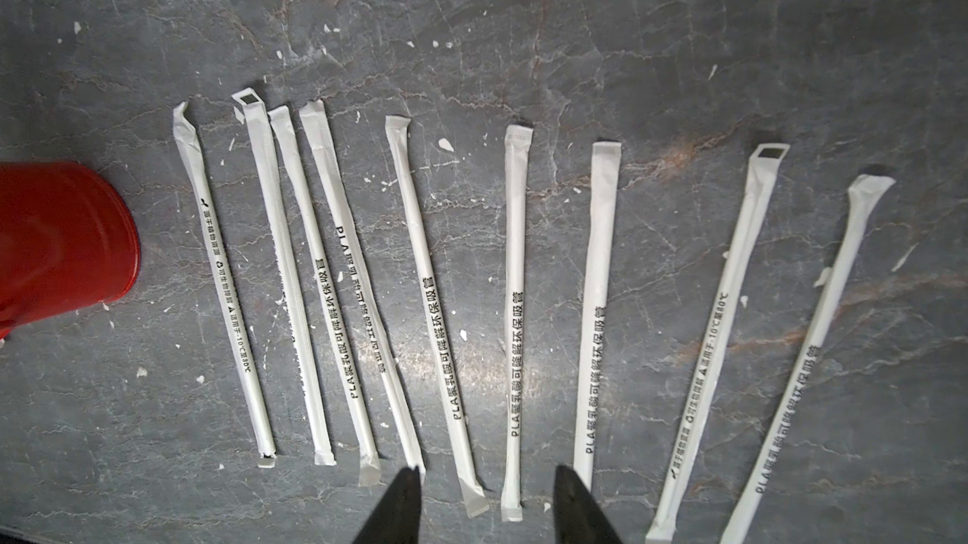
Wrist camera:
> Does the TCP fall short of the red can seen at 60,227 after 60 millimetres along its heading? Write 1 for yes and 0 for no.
1
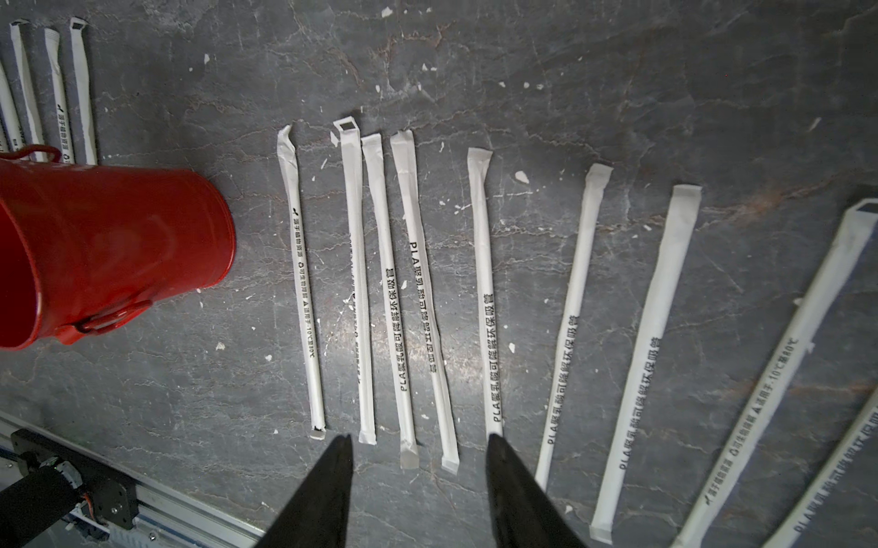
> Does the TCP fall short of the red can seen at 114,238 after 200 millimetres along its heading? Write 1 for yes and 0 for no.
0
